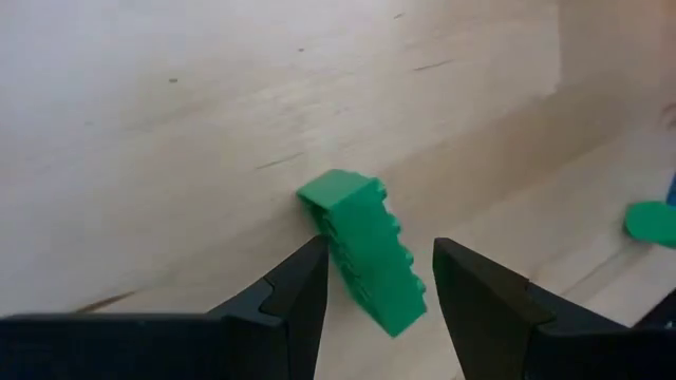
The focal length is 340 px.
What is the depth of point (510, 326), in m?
0.06
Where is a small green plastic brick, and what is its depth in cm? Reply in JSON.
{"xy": [343, 195], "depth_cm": 11.9}
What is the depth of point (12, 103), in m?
0.10
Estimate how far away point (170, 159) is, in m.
0.12
